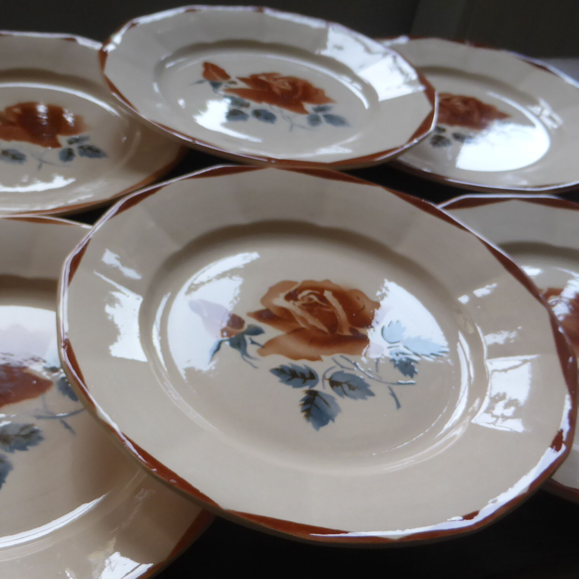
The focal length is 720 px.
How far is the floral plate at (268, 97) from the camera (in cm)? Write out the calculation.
Opposite edges: (102, 71), (435, 99)
Real size: about 23.9 cm
Size in pixels = sqrt((435 - 102)^2 + (99 - 71)^2) = 334 px
Distance from the camera = focal length * real size / size in pixels = 720 * 23.9 / 334 = 51.5 cm
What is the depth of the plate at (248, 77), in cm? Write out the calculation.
Opposite edges: (101, 71), (435, 99)
Real size: about 23.9 cm
Size in pixels = sqrt((435 - 101)^2 + (99 - 71)^2) = 335 px
Distance from the camera = focal length * real size / size in pixels = 720 * 23.9 / 335 = 51.4 cm
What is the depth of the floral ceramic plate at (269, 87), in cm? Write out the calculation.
Opposite edges: (101, 68), (436, 102)
Real size: about 24.1 cm
Size in pixels = sqrt((436 - 101)^2 + (102 - 68)^2) = 337 px
Distance from the camera = focal length * real size / size in pixels = 720 * 24.1 / 337 = 51.5 cm
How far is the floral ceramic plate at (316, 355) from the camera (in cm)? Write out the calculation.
Opposite edges: (60, 355), (574, 355)
Real size: about 24.4 cm
Size in pixels = 574 - 60 = 514 px
Distance from the camera = focal length * real size / size in pixels = 720 * 24.4 / 514 = 34.2 cm
